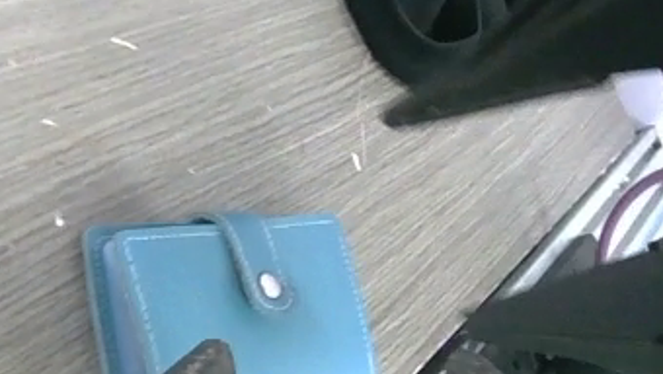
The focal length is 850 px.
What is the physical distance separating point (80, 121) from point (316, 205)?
0.111m

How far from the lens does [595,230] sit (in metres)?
0.557

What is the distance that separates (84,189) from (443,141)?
0.738 ft

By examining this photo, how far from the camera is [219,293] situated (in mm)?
272

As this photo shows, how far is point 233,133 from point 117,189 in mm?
63

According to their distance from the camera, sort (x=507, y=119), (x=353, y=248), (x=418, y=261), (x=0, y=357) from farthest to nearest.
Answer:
(x=507, y=119), (x=418, y=261), (x=353, y=248), (x=0, y=357)

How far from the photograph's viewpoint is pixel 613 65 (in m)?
0.179

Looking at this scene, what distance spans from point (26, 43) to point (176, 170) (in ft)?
0.215

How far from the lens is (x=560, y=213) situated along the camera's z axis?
1.734ft

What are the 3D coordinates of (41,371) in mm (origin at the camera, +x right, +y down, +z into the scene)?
(-85, 55, 246)

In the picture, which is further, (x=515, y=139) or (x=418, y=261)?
(x=515, y=139)

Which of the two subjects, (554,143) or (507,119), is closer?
(507,119)

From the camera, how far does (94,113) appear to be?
29.1cm

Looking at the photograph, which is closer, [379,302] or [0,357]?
[0,357]

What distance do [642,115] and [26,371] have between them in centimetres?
57.2

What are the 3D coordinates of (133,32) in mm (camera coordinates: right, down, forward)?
(-72, -56, 315)

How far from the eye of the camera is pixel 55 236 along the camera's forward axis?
26.4 centimetres

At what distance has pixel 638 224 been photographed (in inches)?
24.15

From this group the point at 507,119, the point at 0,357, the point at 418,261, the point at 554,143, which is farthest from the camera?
the point at 554,143

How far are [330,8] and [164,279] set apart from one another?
0.649 feet

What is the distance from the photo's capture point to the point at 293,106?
36.8 centimetres

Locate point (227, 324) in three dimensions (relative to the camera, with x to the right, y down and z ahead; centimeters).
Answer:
(-3.4, 4.5, 27.0)

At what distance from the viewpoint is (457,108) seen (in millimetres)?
215
